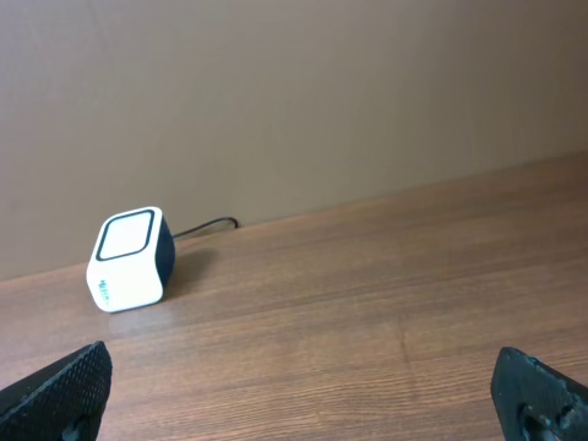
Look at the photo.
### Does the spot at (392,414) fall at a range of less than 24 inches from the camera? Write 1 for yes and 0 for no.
1

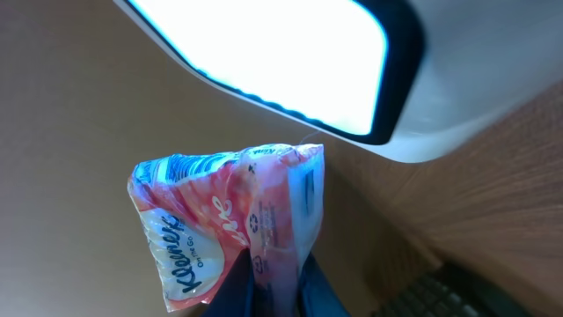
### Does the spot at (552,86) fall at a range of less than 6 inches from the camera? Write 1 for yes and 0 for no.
1

